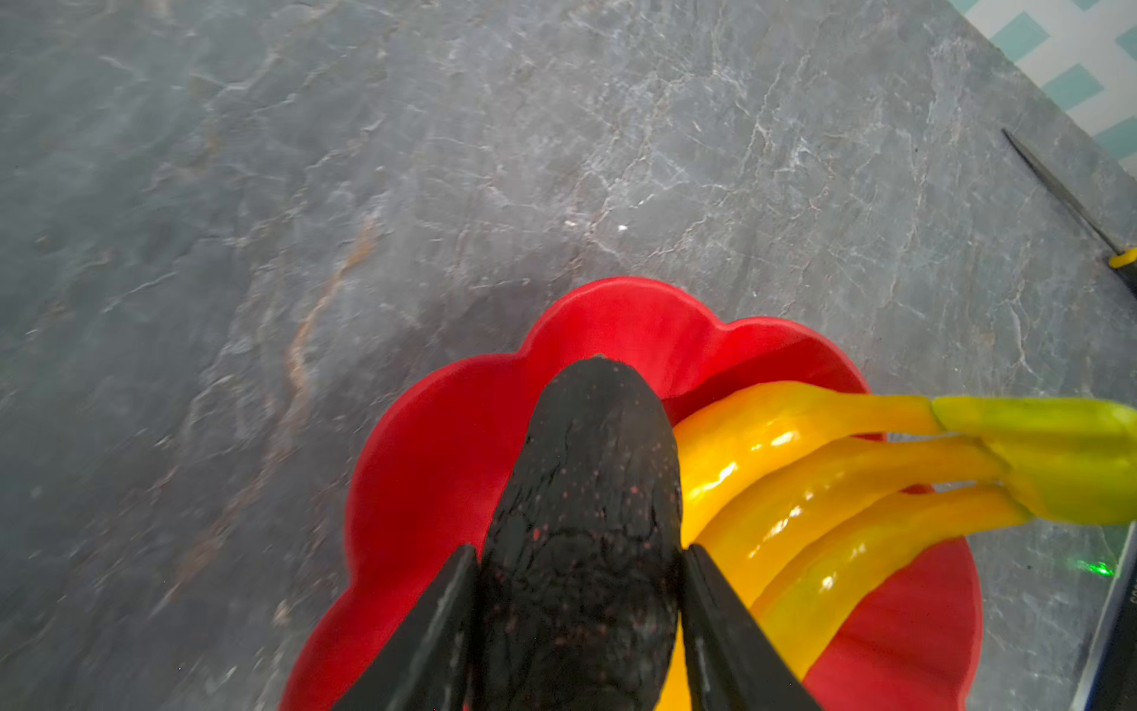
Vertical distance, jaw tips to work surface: 9.8 centimeters
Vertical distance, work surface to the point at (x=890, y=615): 3.3 centimeters
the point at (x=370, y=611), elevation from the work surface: 4.3 centimeters
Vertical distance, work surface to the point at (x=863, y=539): 5.6 centimeters
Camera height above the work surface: 19.9 centimeters
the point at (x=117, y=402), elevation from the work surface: 0.0 centimeters
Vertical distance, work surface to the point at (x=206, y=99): 0.0 centimeters
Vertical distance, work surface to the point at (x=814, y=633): 4.4 centimeters
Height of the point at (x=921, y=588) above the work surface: 4.2 centimeters
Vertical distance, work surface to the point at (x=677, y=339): 3.8 centimeters
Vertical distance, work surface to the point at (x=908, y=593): 3.8 centimeters
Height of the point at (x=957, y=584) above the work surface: 5.0 centimeters
